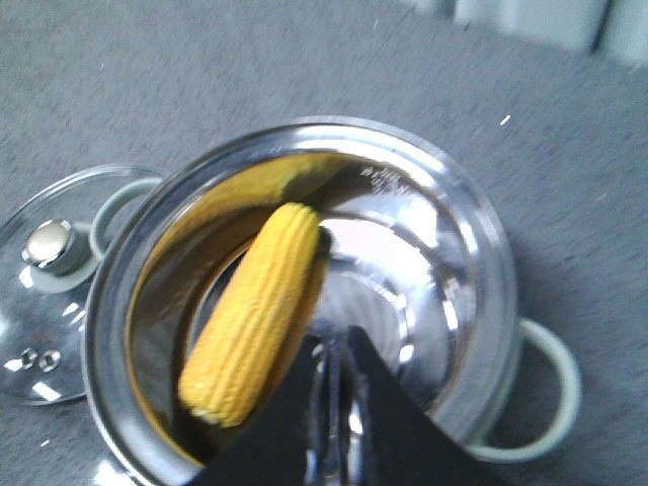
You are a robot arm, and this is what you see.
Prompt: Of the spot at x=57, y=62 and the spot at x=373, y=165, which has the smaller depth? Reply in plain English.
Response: The spot at x=57, y=62 and the spot at x=373, y=165 differ in depth, and the closer of them is the spot at x=373, y=165.

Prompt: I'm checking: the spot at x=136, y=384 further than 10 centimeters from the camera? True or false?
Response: true

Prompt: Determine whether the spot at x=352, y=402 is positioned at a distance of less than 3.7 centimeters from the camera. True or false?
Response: false

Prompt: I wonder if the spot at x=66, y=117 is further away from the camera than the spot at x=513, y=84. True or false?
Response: true

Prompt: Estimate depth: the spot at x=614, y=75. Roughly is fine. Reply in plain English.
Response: From the look of it, the spot at x=614, y=75 is 49 centimeters from the camera.

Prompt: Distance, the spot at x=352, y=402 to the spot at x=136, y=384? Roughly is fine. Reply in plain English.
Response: Between the spot at x=352, y=402 and the spot at x=136, y=384, the distance is 23 centimeters.

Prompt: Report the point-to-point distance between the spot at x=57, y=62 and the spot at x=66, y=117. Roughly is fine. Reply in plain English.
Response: Going straight from the spot at x=57, y=62 to the spot at x=66, y=117 covers 12 centimeters.

